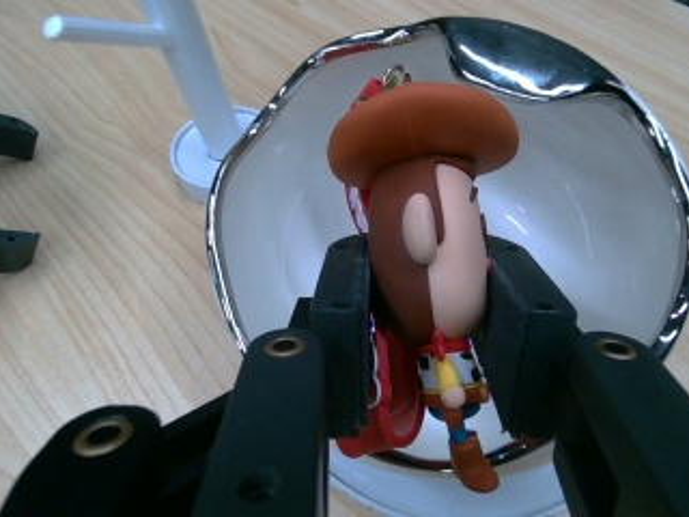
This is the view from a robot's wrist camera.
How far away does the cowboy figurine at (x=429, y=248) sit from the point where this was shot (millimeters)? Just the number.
83
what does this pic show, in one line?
A black gripper holding a toy cowboy keychain with a red strap over a white, silver-rimmed bowl on a wood-look table.
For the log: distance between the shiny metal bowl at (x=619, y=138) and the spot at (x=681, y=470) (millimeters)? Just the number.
99
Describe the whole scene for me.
The black gripper jaws are closed around the head of a small cowboy figure with a brown hat, and a red strap hangs beside it. Behind it is a white bowl with a shiny silver rim, on a light wood-grain table. A pale post with a side peg on a round base stands at the upper left, and parts of some dark object show at the left edge.
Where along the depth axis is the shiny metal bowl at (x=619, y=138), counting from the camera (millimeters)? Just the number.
119
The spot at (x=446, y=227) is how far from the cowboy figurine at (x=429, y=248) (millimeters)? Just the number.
6
